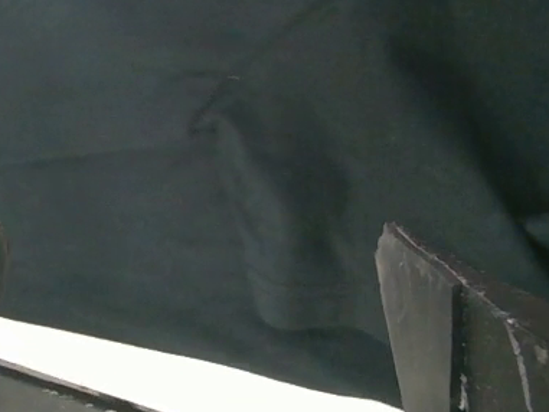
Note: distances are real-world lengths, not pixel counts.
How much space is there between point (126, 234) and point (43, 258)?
0.264 feet

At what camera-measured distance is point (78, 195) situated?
32.3 cm

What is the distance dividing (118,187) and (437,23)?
0.572 feet

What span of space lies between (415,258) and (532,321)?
33 millimetres

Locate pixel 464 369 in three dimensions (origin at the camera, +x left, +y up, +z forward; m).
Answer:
(-0.029, -0.025, 0.101)

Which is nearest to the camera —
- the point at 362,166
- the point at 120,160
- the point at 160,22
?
the point at 362,166

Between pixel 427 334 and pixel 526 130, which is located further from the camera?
pixel 526 130

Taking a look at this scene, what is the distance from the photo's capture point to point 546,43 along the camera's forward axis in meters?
0.181

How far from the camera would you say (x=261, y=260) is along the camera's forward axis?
26.4 cm

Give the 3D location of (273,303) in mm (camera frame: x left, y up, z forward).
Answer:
(1, -40, 262)

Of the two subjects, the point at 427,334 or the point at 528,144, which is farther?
the point at 528,144

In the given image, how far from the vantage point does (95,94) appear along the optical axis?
287mm

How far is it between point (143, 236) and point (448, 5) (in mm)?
182

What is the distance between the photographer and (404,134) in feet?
0.686

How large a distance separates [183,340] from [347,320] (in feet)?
0.334

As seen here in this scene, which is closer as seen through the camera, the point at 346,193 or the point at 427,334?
the point at 427,334

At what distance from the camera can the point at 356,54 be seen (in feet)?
0.699

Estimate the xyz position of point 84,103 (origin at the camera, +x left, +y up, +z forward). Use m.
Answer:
(0.094, 0.051, 0.293)

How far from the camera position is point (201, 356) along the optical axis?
0.311m

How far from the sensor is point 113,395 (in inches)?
14.76

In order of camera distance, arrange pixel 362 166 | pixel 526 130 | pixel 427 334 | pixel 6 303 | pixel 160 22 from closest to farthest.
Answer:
pixel 427 334 → pixel 526 130 → pixel 362 166 → pixel 160 22 → pixel 6 303

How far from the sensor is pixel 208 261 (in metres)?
0.287
